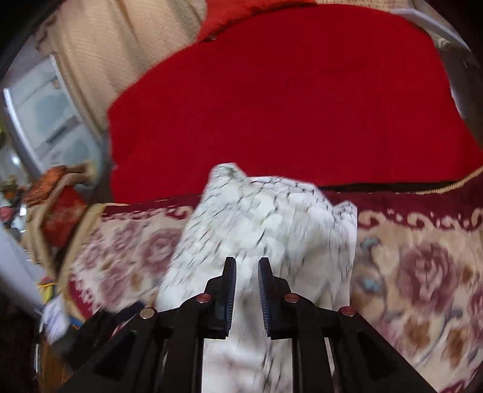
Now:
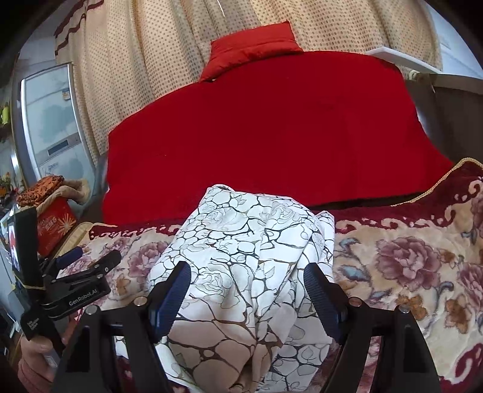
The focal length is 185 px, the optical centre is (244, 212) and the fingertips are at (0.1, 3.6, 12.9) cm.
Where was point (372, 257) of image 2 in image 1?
[392, 266]
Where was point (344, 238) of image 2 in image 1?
[366, 237]
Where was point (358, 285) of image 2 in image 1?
[372, 302]
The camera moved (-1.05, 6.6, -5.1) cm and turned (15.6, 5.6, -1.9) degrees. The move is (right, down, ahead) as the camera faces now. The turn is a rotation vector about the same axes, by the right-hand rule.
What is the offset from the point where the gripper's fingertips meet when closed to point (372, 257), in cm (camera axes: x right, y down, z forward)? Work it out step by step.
Match in image 1: (392, 266)
Lens distortion: too large to triangulate
Depth ~ 23.4 cm
Right of the camera ~ 20.2 cm
Down from the camera ~ 7.1 cm
From the fingertips = (right, down, depth) - fingertips = (20.2, 7.1, 23.4) - (0.1, 3.6, 12.9) = (20.1, 3.5, 10.5) cm
Is that point where the fingertips would close? no
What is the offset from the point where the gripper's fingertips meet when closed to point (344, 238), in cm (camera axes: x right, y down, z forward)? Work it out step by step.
Match in image 1: (366, 237)
Lens distortion: noticeable, but triangulation still works here
With the camera's turn undone = (366, 237) rotated by (-15.6, -5.6, 1.9) degrees = (348, 292)
Parallax in y = 292 - 238 = 54 px
Pixels from centre = 292 - 212 = 80 px
Depth = (focal length * move down - pixels from centre * move ahead) / parallax = (185 * 6.6 - 80 * (-5.1)) / 54 = (1221 - (-408)) / 54 = 1629 / 54 = 30.2 cm
Right of the camera ~ 18.4 cm
Down from the camera ~ 4.8 cm
From the fingertips = (right, down, depth) - fingertips = (18.4, 4.8, 30.2) - (0.1, 3.6, 12.9) = (18.3, 1.2, 17.3) cm
Is that point where the fingertips would close? no
